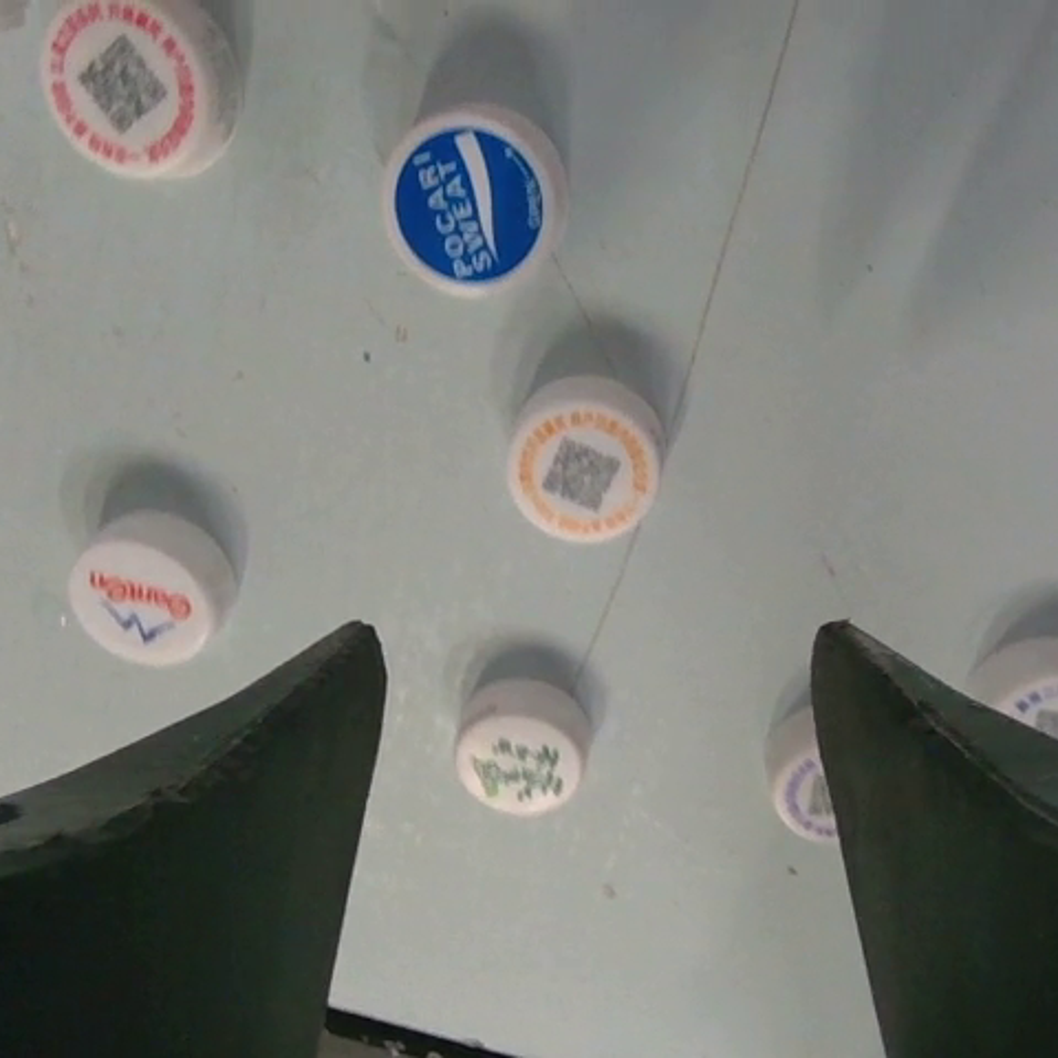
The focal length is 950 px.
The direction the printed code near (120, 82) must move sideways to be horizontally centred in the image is right.
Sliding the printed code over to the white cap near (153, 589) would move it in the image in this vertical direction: down.
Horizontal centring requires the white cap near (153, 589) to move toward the right.
